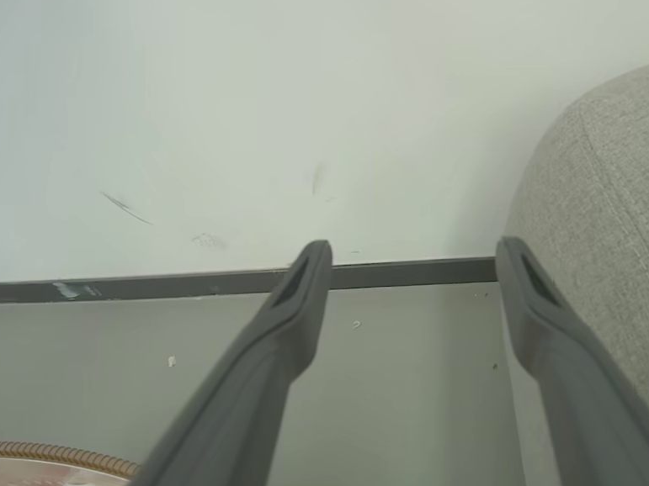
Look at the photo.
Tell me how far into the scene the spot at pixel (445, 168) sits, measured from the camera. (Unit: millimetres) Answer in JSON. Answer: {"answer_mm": 410}
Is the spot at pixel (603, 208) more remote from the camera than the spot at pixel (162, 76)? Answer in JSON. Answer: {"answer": false}
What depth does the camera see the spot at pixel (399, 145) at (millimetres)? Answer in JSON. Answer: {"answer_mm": 404}
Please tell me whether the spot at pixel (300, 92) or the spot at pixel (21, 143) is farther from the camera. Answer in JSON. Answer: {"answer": "spot at pixel (21, 143)"}
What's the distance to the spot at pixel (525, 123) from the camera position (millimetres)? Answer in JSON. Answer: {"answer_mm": 357}
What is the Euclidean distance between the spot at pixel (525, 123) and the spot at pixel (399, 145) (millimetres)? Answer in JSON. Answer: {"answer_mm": 120}
